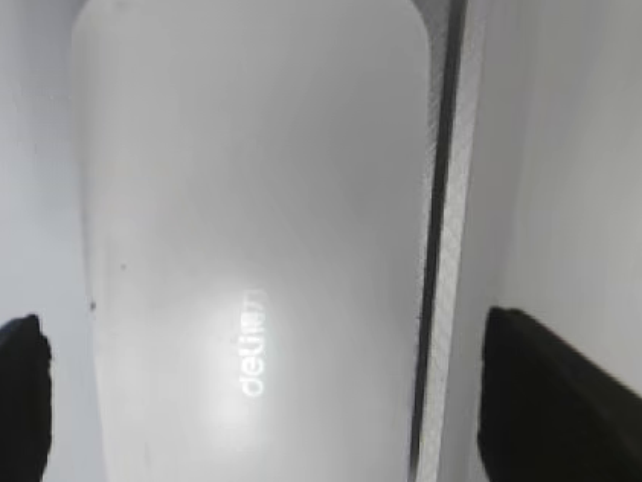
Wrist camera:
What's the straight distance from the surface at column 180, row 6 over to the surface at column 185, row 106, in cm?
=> 1.7 centimetres
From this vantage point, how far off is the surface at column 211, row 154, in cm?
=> 13.5 centimetres
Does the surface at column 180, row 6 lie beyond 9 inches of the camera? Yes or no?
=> no
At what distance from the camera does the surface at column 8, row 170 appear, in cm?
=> 16.5 centimetres
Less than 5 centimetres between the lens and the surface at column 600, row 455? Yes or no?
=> no
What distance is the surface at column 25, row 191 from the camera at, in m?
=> 0.167 metres
